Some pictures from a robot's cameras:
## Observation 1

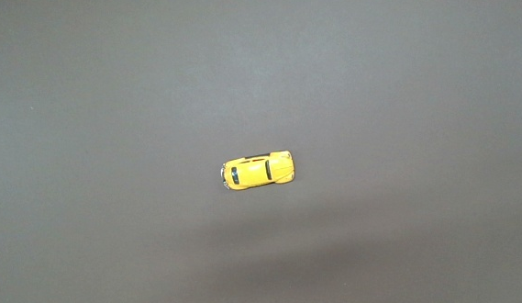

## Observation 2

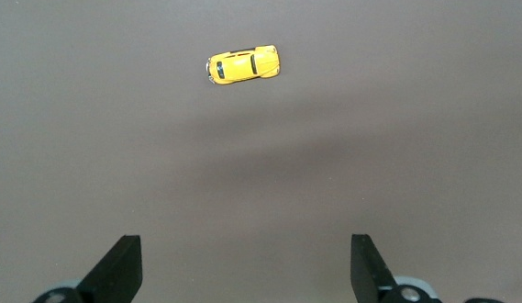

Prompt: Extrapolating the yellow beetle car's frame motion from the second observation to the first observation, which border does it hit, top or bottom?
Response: bottom

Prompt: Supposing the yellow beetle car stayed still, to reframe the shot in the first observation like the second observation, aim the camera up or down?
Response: down

